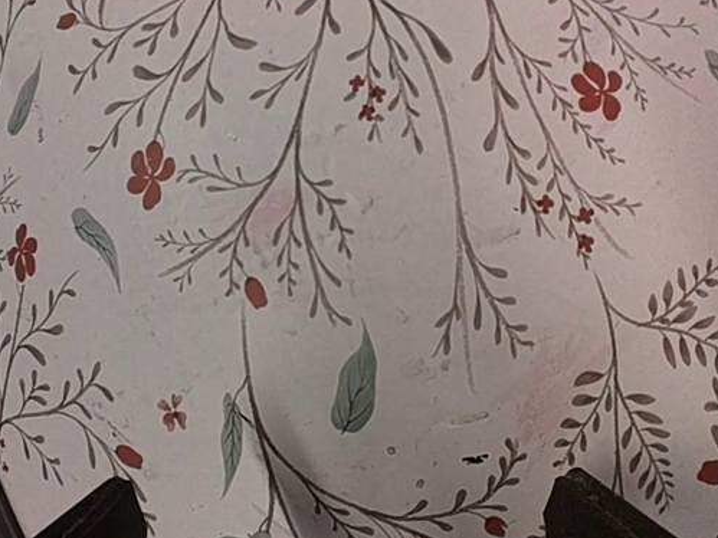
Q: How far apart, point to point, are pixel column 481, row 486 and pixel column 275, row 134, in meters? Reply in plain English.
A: A straight line from pixel column 481, row 486 to pixel column 275, row 134 would be 0.103 m long.
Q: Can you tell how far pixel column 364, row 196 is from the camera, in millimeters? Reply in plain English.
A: In camera coordinates, pixel column 364, row 196 has a depth of 117 mm.
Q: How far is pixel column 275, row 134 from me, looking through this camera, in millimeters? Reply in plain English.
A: Pixel column 275, row 134 is at a depth of 122 mm.
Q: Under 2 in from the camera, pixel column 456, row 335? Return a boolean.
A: False
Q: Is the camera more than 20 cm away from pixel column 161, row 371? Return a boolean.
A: False
